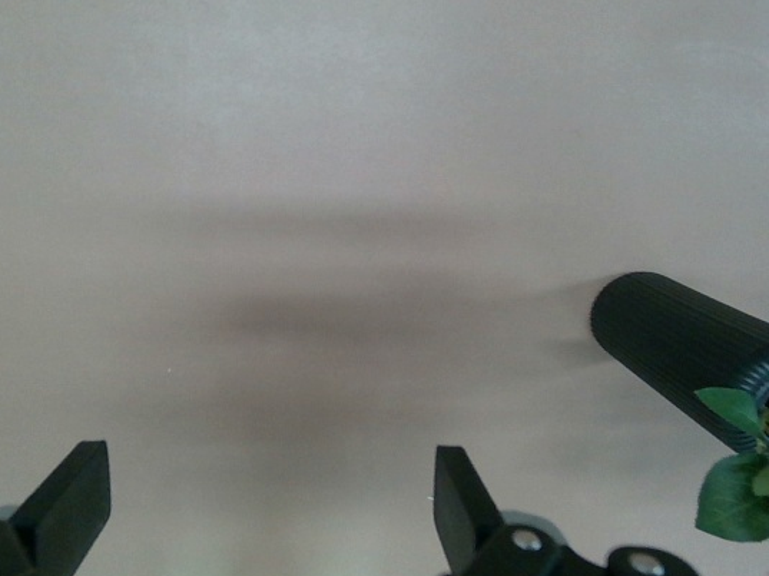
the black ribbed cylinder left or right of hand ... right
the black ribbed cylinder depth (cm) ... 44.6
